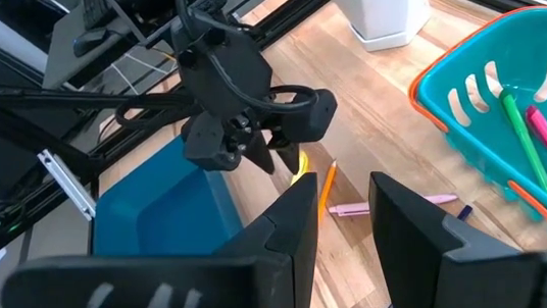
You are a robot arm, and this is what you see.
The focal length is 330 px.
In the photo, the green pen at (507, 101) is found to the right of the gripper.
To line the gripper up with the white pot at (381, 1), it should move 0.079m to the right and 0.060m up.
Only counting the approach direction, the pink pen at (539, 123) is forward of the fingertip plane by 0.233m.
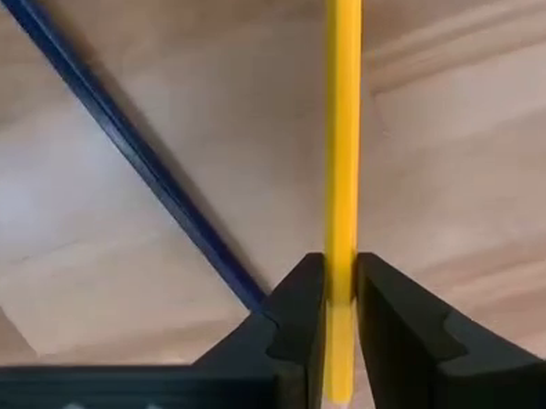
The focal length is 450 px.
In the photo, the dark blue stick is found to the left of the gripper.
To line the gripper up with the yellow pencil, it should move 0.001m to the left and 0.004m down.
Only counting the approach direction, the dark blue stick is forward of the fingertip plane by 0.022m.
